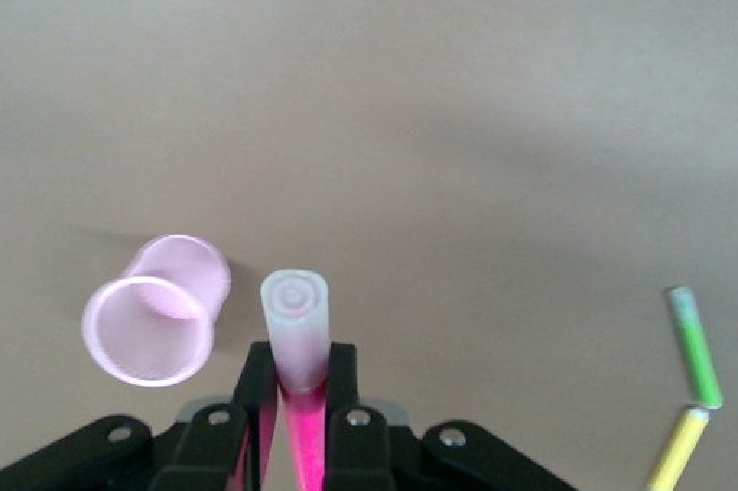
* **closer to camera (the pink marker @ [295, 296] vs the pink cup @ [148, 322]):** pink marker
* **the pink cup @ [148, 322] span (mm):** 129
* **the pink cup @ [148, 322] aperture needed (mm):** 88
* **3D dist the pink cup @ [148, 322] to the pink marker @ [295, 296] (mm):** 392
